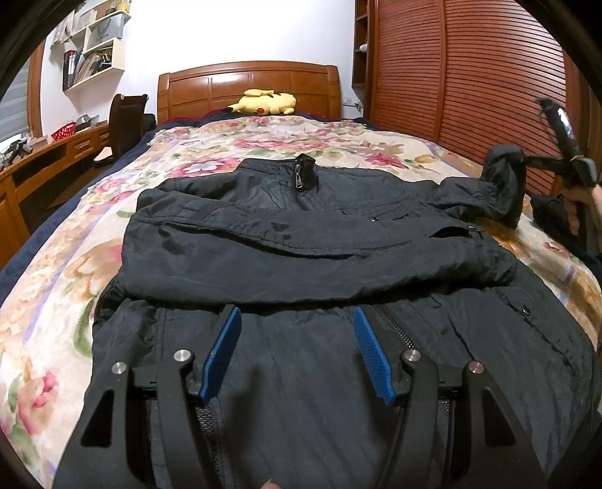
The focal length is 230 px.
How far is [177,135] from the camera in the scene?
43.07 inches

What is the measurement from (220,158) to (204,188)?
1.181ft

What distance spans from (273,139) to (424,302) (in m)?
0.94

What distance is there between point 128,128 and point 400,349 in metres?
1.47

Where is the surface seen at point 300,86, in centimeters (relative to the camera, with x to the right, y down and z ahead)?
(0.9, -129.8, 150.3)

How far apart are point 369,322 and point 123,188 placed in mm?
665

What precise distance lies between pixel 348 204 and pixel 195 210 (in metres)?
0.23

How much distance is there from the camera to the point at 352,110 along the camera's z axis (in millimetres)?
1800

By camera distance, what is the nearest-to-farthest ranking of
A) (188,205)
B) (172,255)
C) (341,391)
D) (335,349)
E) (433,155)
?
(341,391), (335,349), (172,255), (188,205), (433,155)

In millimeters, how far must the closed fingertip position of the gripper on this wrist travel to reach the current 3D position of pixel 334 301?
59

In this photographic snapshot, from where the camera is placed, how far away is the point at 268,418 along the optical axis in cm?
10.3

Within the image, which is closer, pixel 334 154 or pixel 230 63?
pixel 334 154

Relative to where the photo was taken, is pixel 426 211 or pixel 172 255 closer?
pixel 172 255

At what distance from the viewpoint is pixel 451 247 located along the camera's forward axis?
20.2 centimetres

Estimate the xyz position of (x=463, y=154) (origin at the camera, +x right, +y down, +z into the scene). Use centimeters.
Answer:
(75.6, -44.0, 79.6)

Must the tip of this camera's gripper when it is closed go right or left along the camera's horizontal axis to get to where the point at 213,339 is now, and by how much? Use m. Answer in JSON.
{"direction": "left", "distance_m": 0.034}

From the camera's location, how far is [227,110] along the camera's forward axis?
126.4cm

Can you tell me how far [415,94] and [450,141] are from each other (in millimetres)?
386

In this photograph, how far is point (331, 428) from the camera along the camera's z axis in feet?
0.32

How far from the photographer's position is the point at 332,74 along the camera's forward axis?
1528mm

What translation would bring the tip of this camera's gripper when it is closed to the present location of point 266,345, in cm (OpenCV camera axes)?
(-2.2, 3.1, 1.9)

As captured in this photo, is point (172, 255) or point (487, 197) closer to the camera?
point (172, 255)

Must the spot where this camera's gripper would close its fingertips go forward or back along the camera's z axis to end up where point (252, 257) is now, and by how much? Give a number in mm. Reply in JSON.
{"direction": "forward", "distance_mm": 95}

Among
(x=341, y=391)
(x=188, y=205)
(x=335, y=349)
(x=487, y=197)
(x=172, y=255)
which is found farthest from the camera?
(x=487, y=197)

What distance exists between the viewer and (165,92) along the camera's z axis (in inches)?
48.87

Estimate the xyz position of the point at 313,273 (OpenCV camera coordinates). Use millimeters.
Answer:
(14, 22, 218)

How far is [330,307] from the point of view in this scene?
7.04 inches
